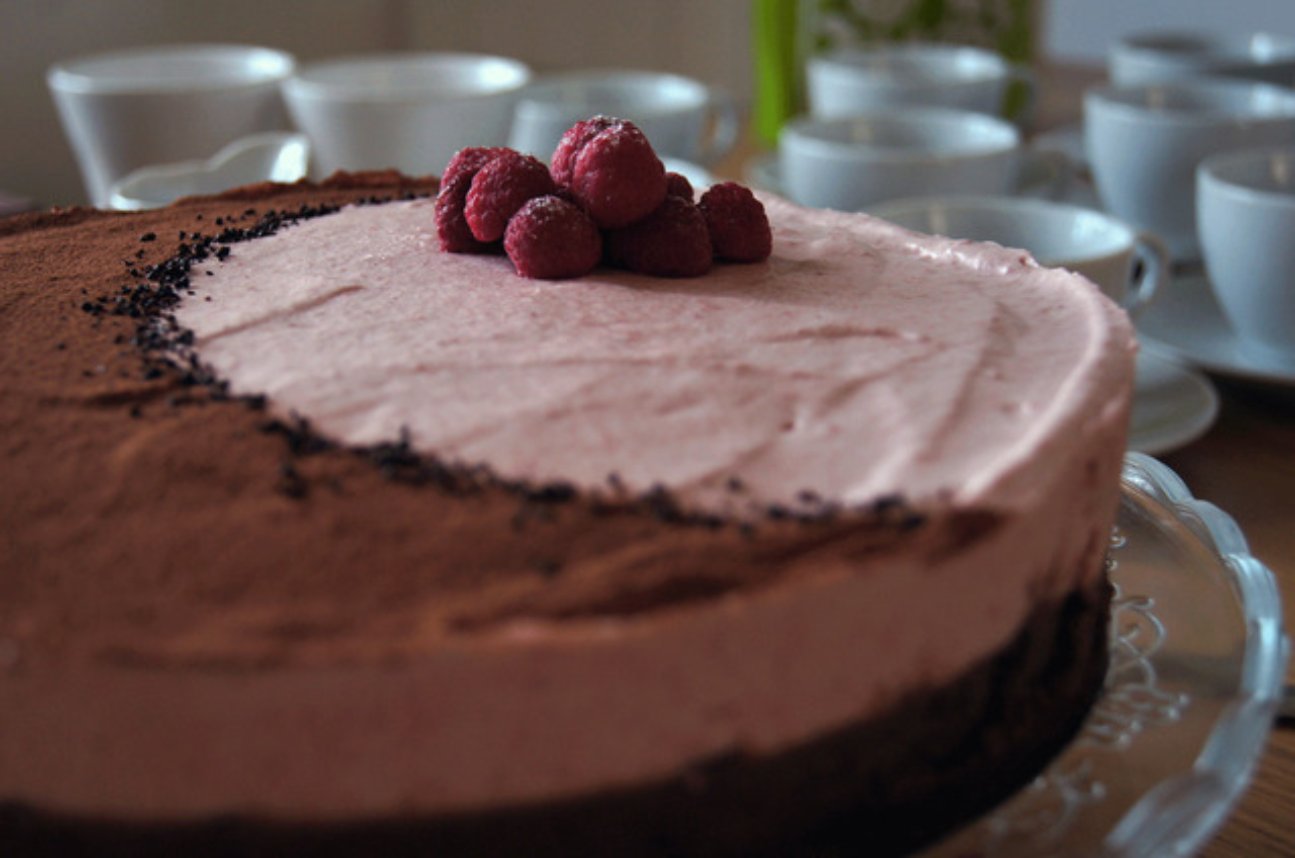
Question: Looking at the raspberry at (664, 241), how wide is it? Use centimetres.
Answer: 2.2 centimetres, roughly.

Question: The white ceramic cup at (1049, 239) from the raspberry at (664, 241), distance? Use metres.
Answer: Straight line: 0.174 metres.

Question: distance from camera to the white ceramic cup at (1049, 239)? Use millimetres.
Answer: 552 millimetres from the camera.

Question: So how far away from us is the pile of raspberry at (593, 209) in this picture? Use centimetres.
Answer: Around 41.5 centimetres.

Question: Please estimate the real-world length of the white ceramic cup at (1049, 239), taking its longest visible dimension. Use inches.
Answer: 3.4 inches, roughly.

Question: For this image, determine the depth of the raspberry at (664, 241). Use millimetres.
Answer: The depth is 417 millimetres.

